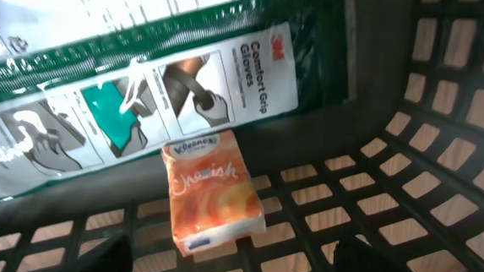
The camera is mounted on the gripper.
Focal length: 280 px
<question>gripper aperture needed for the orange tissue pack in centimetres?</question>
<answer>4.8</answer>
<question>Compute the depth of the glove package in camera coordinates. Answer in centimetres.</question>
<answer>16.5</answer>
